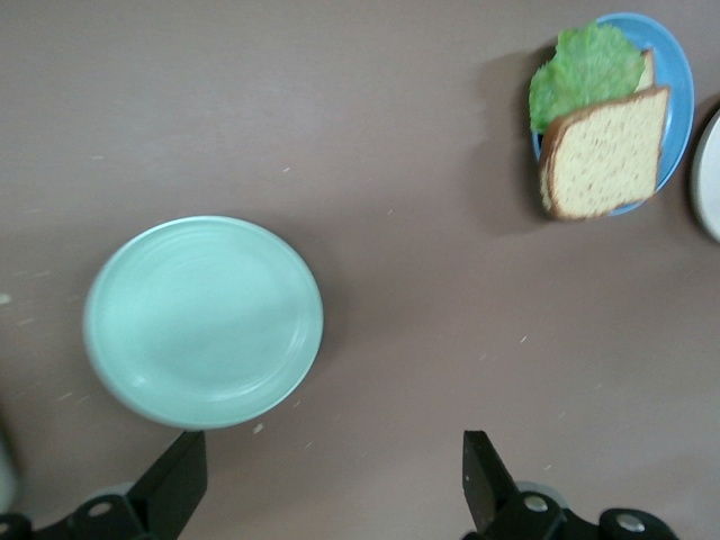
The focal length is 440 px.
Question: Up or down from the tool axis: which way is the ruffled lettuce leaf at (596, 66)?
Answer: up

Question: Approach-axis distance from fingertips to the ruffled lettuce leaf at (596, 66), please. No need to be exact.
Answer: 26 cm

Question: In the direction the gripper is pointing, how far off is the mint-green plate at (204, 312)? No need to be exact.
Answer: 24 cm

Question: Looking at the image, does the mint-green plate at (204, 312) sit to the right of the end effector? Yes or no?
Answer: no

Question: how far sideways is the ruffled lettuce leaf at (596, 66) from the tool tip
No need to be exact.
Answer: 23 cm right

